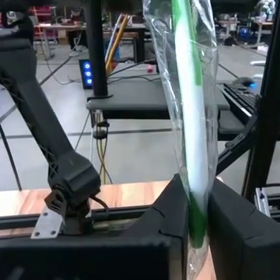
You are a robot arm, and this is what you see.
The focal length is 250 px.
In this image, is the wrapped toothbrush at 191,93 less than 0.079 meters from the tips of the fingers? yes
